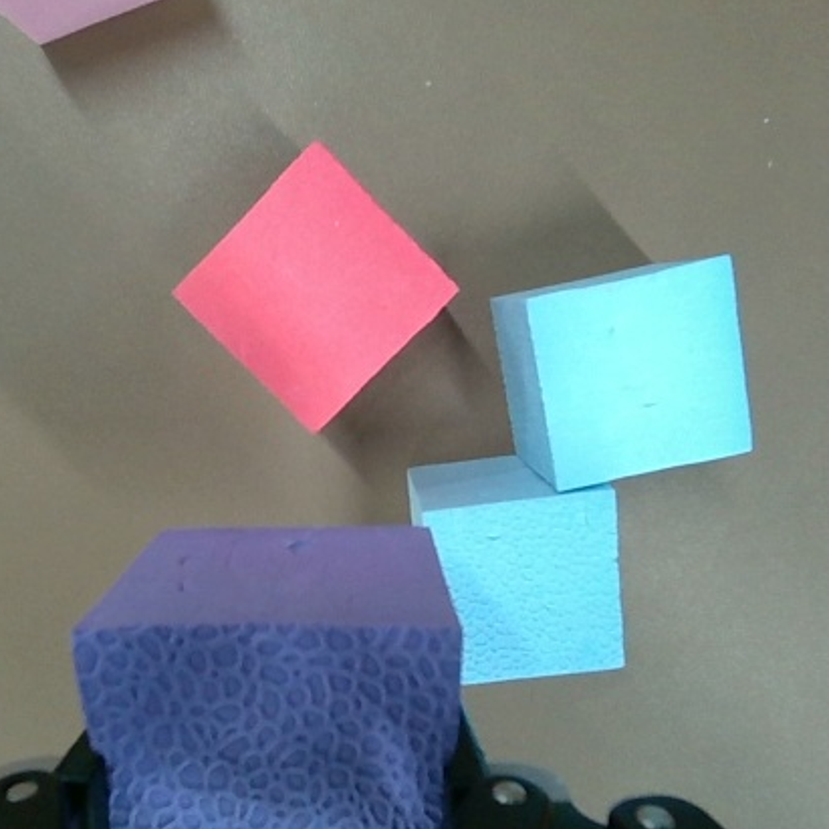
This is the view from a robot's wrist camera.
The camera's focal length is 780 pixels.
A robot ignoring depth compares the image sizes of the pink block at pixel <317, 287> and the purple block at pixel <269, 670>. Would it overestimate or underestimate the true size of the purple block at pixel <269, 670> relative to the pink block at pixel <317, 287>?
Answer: overestimate
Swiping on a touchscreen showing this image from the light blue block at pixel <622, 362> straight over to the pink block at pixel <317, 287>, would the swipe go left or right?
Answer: left
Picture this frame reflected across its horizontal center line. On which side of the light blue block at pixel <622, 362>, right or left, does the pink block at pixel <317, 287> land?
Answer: left
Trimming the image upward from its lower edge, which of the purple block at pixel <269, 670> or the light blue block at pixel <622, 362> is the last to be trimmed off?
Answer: the light blue block
